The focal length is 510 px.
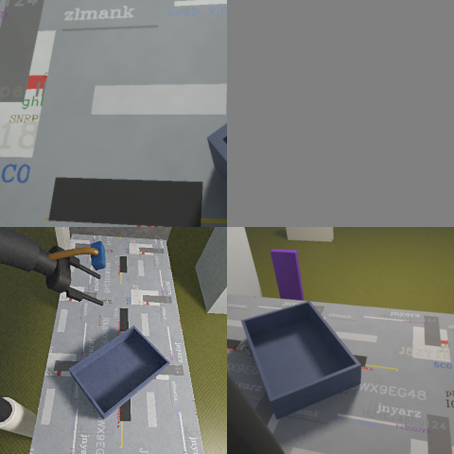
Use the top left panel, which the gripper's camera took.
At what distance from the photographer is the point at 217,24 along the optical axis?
0.437m

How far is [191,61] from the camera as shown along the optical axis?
42.9 cm

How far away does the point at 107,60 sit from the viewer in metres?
0.451

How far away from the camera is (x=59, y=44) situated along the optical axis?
0.472m

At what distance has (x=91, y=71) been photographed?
0.451 meters

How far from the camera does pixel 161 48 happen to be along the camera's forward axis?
442mm
